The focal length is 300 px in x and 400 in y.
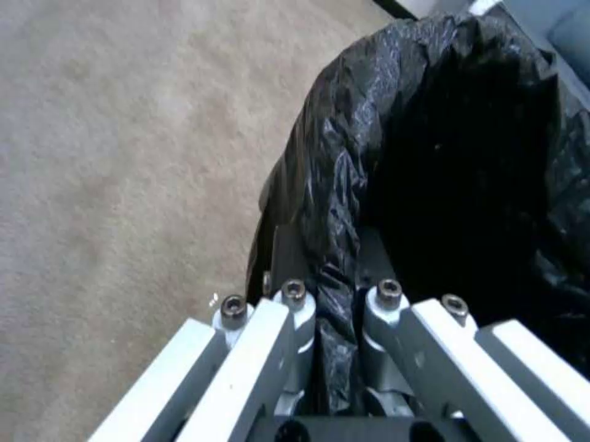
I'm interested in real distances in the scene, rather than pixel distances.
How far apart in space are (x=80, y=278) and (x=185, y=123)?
263 mm

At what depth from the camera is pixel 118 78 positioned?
50.8cm

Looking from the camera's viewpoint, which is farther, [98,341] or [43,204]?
[43,204]

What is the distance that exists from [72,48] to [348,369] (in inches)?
23.98

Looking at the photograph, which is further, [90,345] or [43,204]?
[43,204]

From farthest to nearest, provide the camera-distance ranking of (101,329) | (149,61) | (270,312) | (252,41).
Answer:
(252,41), (149,61), (101,329), (270,312)

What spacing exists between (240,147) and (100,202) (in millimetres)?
249

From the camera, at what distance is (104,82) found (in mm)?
492

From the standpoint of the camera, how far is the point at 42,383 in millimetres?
302

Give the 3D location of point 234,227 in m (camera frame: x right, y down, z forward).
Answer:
(-0.101, 0.009, 0.492)

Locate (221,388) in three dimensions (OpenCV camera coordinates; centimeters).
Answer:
(-1.6, 2.7, 6.4)

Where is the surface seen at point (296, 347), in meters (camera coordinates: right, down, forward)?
(0.000, 0.028, 0.089)

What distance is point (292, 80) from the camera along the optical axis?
2.500ft

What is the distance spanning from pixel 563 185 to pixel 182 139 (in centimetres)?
50.0

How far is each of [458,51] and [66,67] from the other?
0.56 m

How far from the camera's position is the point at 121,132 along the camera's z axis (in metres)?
0.47

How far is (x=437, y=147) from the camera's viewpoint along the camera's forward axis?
0.632 feet

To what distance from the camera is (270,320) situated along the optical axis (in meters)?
0.08

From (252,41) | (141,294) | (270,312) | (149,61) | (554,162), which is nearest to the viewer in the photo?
(270,312)

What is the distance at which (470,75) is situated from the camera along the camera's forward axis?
15.9 centimetres

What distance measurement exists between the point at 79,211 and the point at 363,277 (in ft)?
1.38

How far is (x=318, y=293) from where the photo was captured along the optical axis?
0.10 metres

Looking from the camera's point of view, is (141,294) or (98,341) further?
(141,294)
